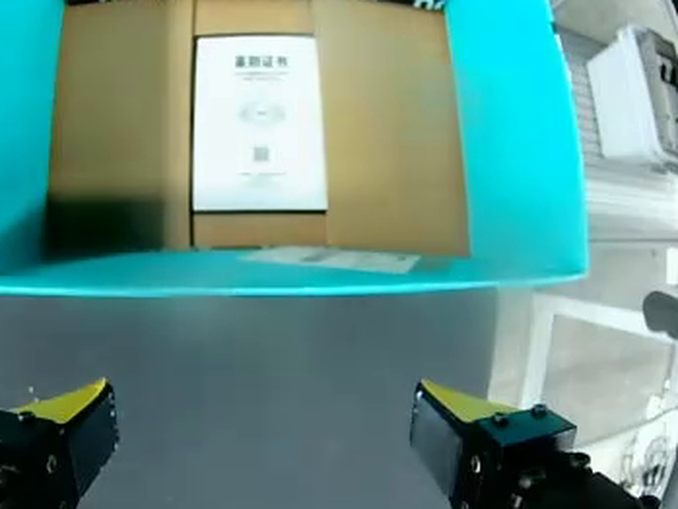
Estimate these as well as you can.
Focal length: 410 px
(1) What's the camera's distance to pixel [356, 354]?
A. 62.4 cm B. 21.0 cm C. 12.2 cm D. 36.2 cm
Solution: D
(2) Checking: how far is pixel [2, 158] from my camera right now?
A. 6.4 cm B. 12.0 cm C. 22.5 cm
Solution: C
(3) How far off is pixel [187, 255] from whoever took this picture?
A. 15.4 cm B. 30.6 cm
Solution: B
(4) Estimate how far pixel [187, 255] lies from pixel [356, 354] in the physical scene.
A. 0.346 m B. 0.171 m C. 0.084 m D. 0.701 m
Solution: B
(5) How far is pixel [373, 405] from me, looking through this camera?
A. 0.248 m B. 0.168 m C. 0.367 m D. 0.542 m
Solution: C
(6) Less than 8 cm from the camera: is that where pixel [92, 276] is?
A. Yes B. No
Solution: B
